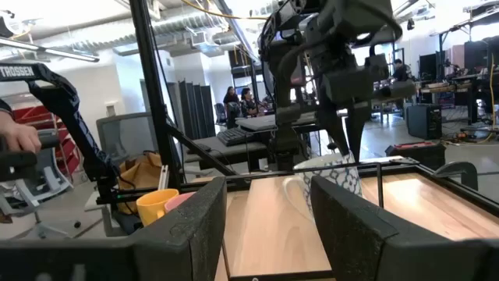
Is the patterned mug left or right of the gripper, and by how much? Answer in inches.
4.2in right.
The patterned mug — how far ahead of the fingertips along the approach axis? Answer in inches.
6.8in.
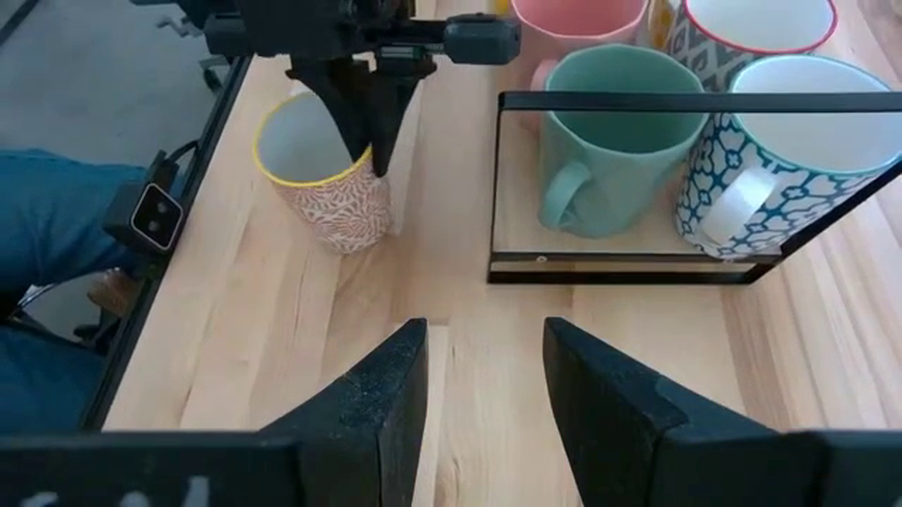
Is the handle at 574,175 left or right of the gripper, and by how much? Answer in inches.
2.3in right.
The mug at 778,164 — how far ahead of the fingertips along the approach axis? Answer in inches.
4.9in.
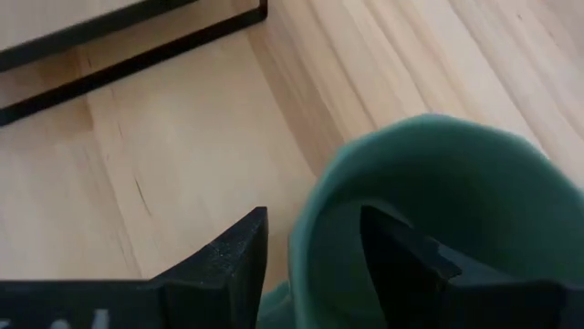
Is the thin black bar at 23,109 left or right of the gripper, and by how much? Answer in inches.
6.7in left.
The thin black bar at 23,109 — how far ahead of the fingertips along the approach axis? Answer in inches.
3.2in.
